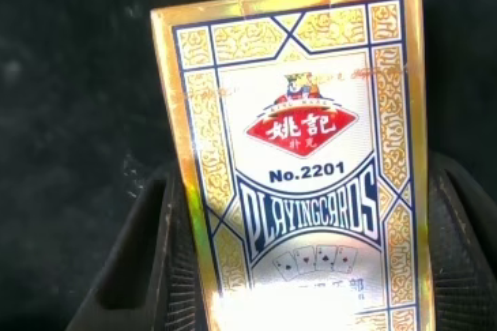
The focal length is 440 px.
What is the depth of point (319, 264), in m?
0.118
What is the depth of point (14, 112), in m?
0.125
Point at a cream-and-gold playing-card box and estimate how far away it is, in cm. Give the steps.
Location: (293, 64)
Edges: (187, 191), (425, 160)
Size in the image = √((425 − 187)² + (191 − 160)²) = 240 px
Actual size ≈ 6.2 cm
Distance = focal length × actual size ÷ size in the image = 440 × 6.2 ÷ 240 = 11.4 cm
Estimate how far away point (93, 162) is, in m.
0.130
